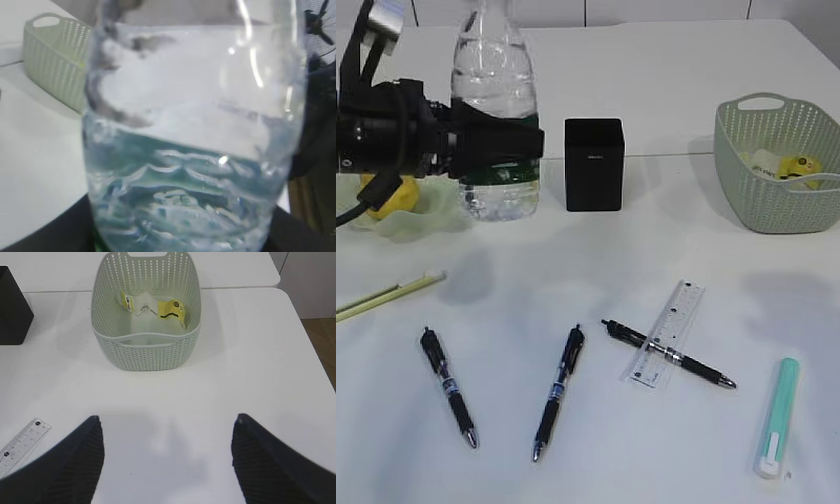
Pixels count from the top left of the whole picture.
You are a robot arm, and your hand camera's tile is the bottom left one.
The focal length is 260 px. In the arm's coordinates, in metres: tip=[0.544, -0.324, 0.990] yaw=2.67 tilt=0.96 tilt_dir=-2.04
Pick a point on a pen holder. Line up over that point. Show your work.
Pen holder: at (13, 310)
Spot straight below the gripper: (166, 482)
Offset right in the image ≈ -0.237 m
Offset up in the image ≈ 0.252 m
Image right, in the arm's axes = (cos(yaw), sin(yaw)) = (cos(2.67), sin(2.67)) = (-0.891, 0.454)
Image up, in the arm's axes = (-sin(yaw), cos(yaw)) = (-0.454, -0.891)
Move = offset right · image right + offset up · image up = -0.237 · (-0.891, 0.454) + 0.252 · (-0.454, -0.891) = (0.097, -0.332) m
Target = tip + move = (0.544, -0.324) + (0.097, -0.332) = (0.641, -0.656) m
Length of the move = √(0.097² + (-0.332)²) = 0.346 m
Already lined up (within 0.02 m)? 0.346 ≥ 0.02, so no
